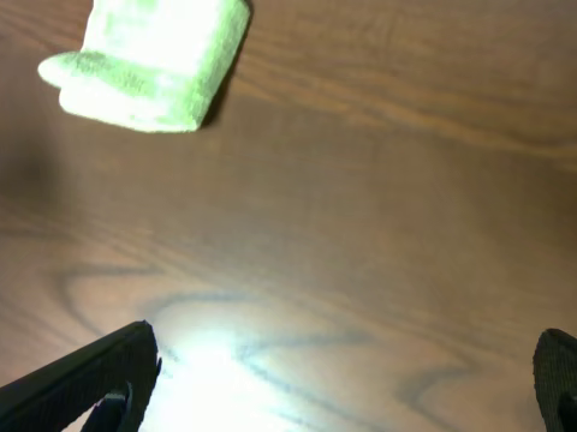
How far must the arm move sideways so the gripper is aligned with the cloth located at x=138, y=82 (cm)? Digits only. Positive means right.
-18.7
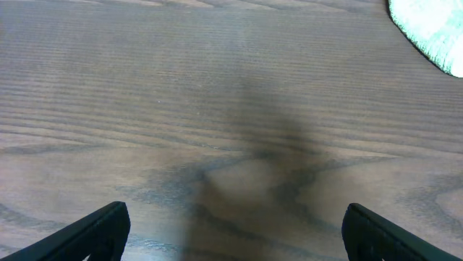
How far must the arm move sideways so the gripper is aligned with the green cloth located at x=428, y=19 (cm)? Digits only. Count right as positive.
22.2
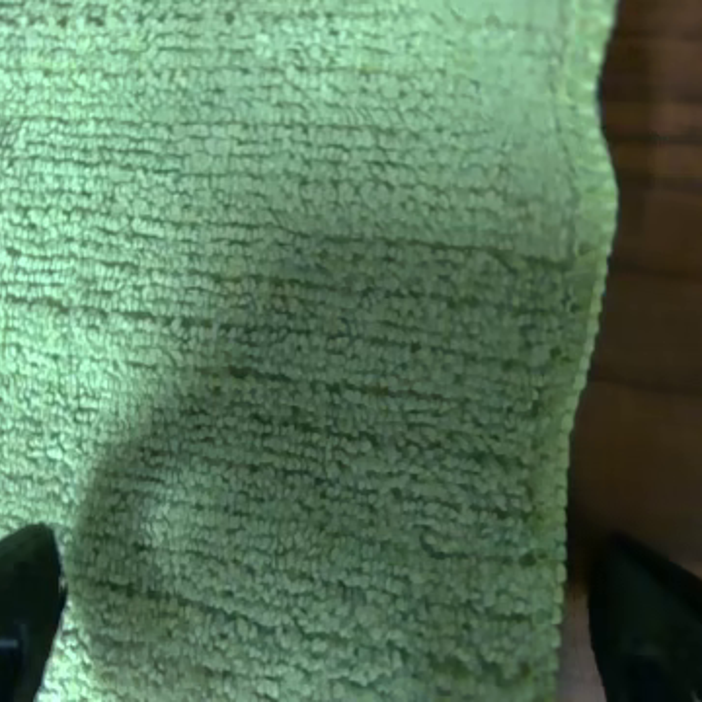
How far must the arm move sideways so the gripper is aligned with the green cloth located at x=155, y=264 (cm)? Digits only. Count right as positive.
-2.8
